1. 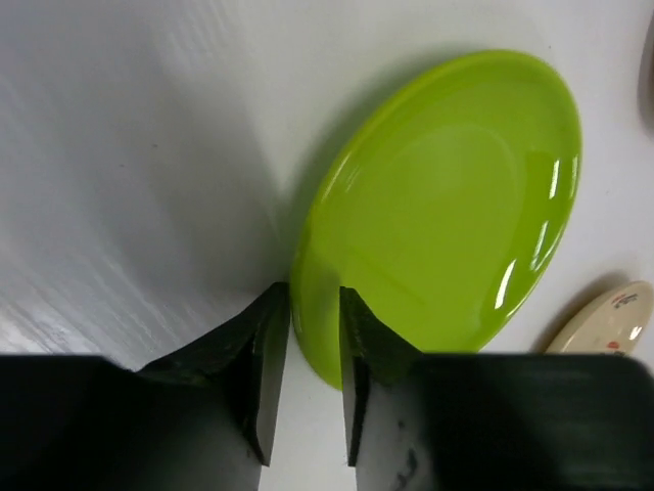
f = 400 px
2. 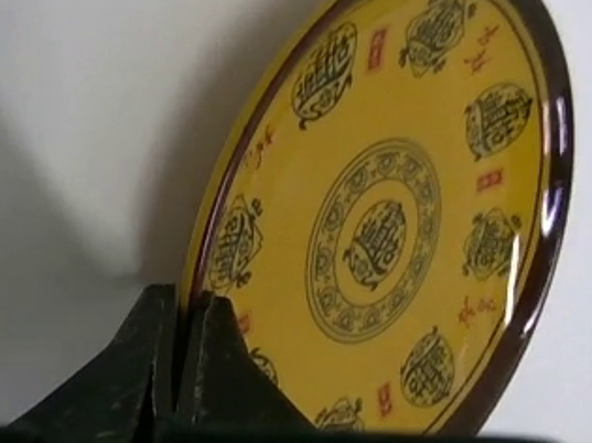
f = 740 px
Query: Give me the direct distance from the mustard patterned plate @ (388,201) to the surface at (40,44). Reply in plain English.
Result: Straight-line distance, the mustard patterned plate @ (388,201) to the surface at (40,44): 9.7 cm.
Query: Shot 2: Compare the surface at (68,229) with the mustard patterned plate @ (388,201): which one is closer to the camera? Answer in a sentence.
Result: In the comparison between the surface at (68,229) and the mustard patterned plate @ (388,201), the closer to the camera is the surface at (68,229).
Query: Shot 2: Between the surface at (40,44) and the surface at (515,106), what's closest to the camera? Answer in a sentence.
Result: Depth-wise, of the surface at (40,44) and the surface at (515,106), the nearer is the surface at (40,44).
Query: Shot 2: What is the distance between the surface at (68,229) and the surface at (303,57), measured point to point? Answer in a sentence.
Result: The actual distance between the surface at (68,229) and the surface at (303,57) is close to 6.1 cm.
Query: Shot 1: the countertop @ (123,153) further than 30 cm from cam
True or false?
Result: false
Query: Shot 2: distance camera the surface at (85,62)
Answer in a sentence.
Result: The image puts the surface at (85,62) at a depth of 12.9 cm.
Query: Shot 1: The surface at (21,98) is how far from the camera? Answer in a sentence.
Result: The distance from the camera to the surface at (21,98) comes out to 8.9 cm.
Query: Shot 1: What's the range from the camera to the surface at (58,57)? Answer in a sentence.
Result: The distance from the camera to the surface at (58,57) comes out to 8.9 cm.
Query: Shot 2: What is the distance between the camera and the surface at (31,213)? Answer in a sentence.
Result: The surface at (31,213) is at a depth of 12.9 cm.
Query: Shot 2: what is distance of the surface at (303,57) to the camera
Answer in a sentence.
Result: The estimated depth of the surface at (303,57) from the camera is 15.7 cm.
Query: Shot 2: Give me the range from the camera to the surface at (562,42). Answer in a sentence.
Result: The surface at (562,42) has a depth from the camera of 24.0 cm.
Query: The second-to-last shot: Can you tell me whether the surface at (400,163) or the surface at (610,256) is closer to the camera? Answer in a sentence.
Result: The surface at (400,163) and the surface at (610,256) differ in depth, and the closer of them is the surface at (400,163).
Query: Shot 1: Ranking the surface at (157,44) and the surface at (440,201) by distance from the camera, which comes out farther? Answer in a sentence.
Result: Given the surface at (157,44) and the surface at (440,201), the farther one from the lens is the surface at (440,201).
